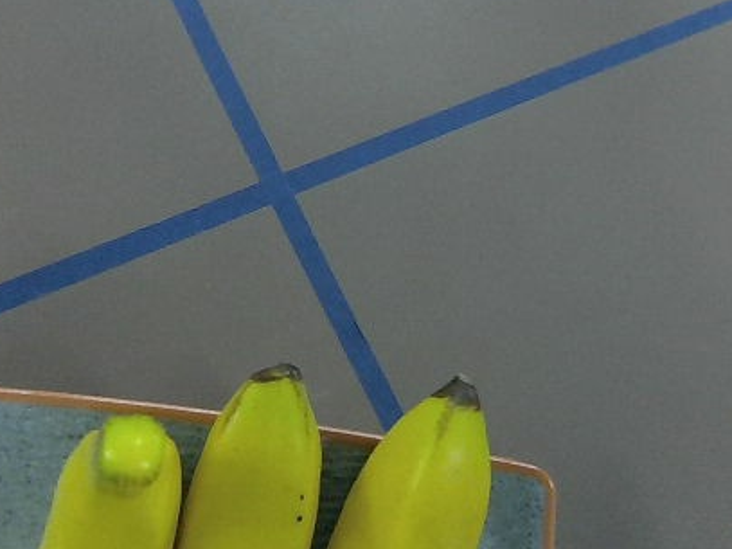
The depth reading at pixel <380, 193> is 35 cm.
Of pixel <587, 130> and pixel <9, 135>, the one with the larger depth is pixel <587, 130>.
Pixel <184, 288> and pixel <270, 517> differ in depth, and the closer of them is pixel <270, 517>.
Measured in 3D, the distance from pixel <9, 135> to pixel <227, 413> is 16 cm.
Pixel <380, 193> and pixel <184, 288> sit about 9 cm from each other.
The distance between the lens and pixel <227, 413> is 23 cm.
